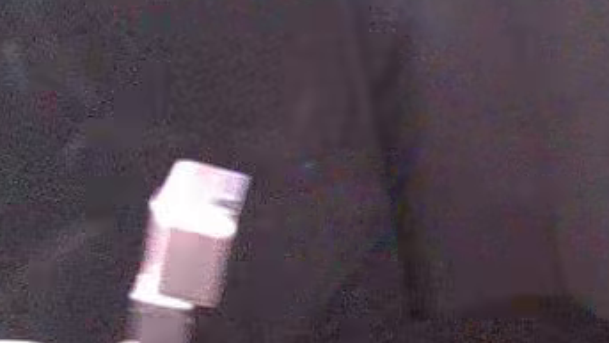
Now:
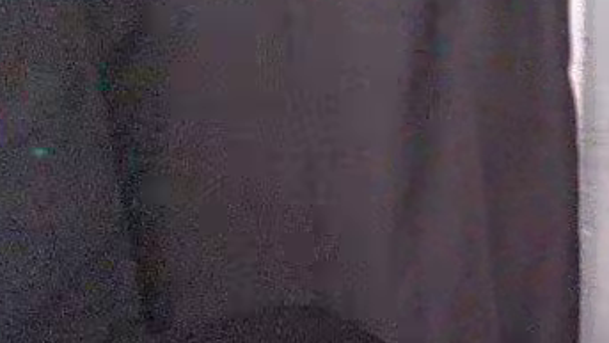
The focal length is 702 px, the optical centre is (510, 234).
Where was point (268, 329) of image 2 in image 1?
[513, 315]
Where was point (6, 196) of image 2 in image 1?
[306, 206]
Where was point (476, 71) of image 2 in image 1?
out of view
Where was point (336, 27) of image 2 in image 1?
[563, 34]
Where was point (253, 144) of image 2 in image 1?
[493, 148]
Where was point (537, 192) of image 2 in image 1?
out of view
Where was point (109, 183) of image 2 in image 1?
[379, 191]
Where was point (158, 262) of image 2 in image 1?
[419, 256]
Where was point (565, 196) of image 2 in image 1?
out of view
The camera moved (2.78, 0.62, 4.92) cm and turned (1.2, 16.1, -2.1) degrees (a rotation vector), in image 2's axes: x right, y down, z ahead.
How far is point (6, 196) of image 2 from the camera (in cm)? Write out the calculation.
In image 1: (306, 206)
Lens distortion: too large to triangulate
Depth by eye ≈ 61.8 cm
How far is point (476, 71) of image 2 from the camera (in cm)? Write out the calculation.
In image 1: out of view, so can't triangulate
Depth by eye ≈ 80.4 cm
